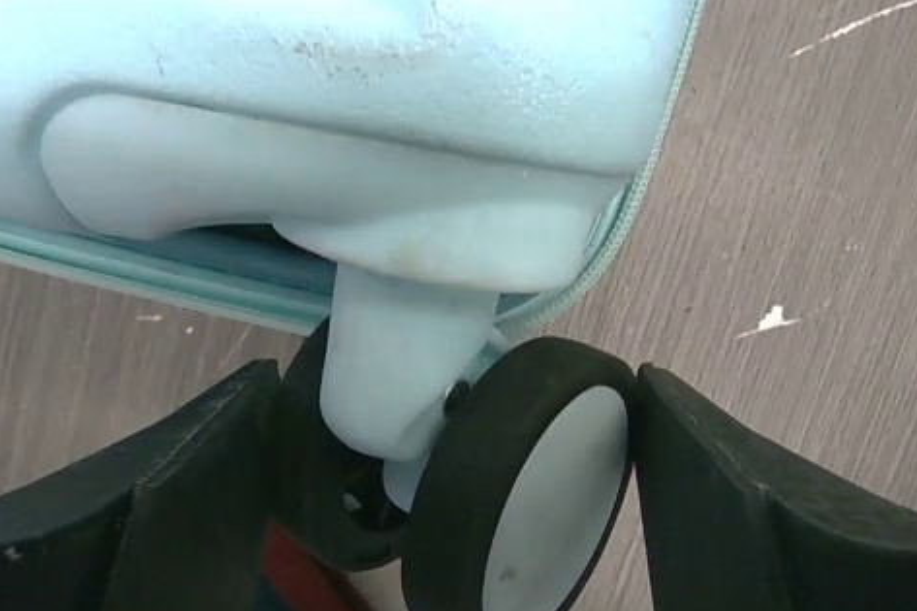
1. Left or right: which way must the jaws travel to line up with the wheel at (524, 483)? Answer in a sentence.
The wheel at (524, 483) is positioned to the gripper's right.
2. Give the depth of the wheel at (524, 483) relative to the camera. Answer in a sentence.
Along the camera's viewing axis, the wheel at (524, 483) is 11.7 cm out.
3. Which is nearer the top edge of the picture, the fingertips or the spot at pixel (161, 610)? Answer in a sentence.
The fingertips are nearer the top of the picture than the spot at pixel (161, 610).
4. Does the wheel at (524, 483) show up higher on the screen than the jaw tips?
No.
